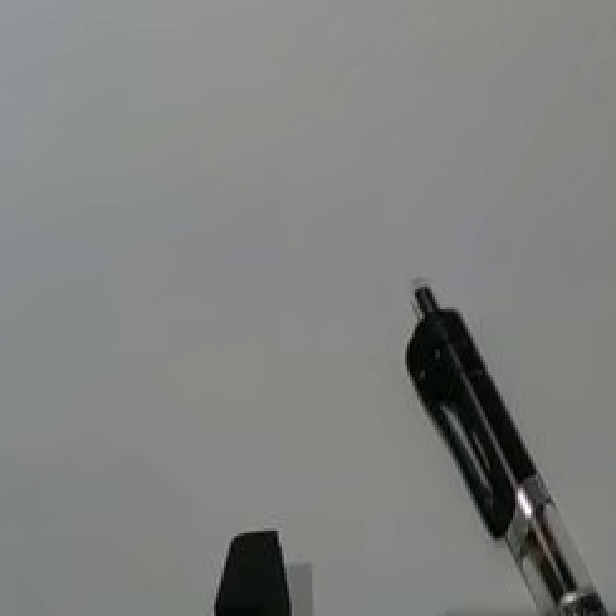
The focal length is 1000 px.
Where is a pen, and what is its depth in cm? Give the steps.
Location: (453, 383)
Edges: (503, 540), (557, 513)
Apparent size = sqrt((557 - 503)**2 + (540 - 513)**2) = 60 px
Physical size ~ 1.3 cm
Depth = focal length * physical size / apparent size = 1000 * 1.3 / 60 = 21.7 cm
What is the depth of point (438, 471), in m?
0.217
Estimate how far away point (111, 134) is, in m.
0.271
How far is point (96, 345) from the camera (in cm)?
23.9
